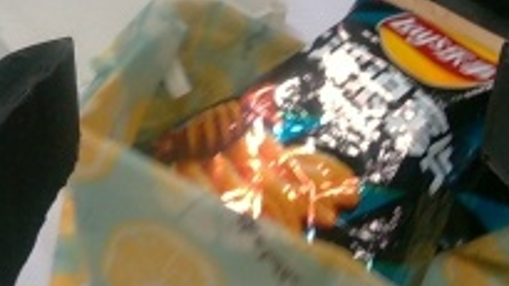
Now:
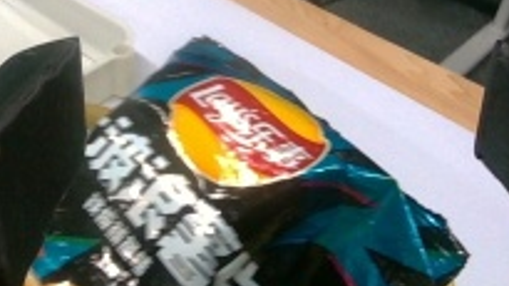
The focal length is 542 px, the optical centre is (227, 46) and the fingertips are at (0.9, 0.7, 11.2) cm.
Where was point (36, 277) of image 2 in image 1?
[279, 141]
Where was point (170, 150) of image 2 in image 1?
[385, 56]
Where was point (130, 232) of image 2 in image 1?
[358, 112]
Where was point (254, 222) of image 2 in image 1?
[457, 113]
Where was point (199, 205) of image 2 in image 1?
[414, 95]
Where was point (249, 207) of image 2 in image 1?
[454, 101]
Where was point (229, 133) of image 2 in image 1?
[428, 51]
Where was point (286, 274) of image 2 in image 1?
[465, 168]
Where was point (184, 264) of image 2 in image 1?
[406, 136]
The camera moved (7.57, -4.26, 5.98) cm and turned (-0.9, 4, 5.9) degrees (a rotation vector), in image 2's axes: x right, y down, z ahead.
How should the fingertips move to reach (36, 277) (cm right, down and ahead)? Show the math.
Same point in image 1: (279, 141)
Lens distortion: small
With the camera's turn undone = (279, 141) rotated by (0.9, -4, -5.9) degrees = (250, 128)
Shift in x = 250 - 36 = 214 px
Pixels from centre = 250 - 227 = 23 px
Depth = (focal length * move right - pixels from centre * move ahead) / shift = (542 * 7.57 - 23 * 5.98) / 214 = (4102.94 - 137.54) / 214 = 3965.4 / 214 = 18.5 cm
Right of the camera = (x - centre x) * depth / focal length = (36 - 227) * 18.5 / 542 = -6.5 cm
Down from the camera = (y - centre y) * depth / focal length = (277 - 46) * 18.5 / 542 = 7.9 cm
From the fingertips = (right, down, depth) - fingertips = (-6.5, 7.9, 18.5) - (0.9, 0.7, 11.2) = (-7.4, 7.2, 7.3) cm
Between the fingers? no
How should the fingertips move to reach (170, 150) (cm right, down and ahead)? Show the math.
Same point in image 1: (385, 56)
Lens distortion: small
With the camera's turn undone = (385, 56) rotated by (0.9, -4, -5.9) degrees = (345, 33)
Shift in x = 345 - 170 = 175 px
Pixels from centre = 345 - 227 = 118 px
Depth = (focal length * move right - pixels from centre * move ahead) / shift = (542 * 7.57 - 118 * 5.98) / 175 = (4102.94 - 705.64) / 175 = 3397.3 / 175 = 19.4 cm
Right of the camera = (x - centre x) * depth / focal length = (170 - 227) * 19.4 / 542 = -2.0 cm
Down from the camera = (y - centre y) * depth / focal length = (150 - 46) * 19.4 / 542 = 3.7 cm
From the fingertips = (right, down, depth) - fingertips = (-2.0, 3.7, 19.4) - (0.9, 0.7, 11.2) = (-2.9, 3.0, 8.2) cm
Between the fingers? no
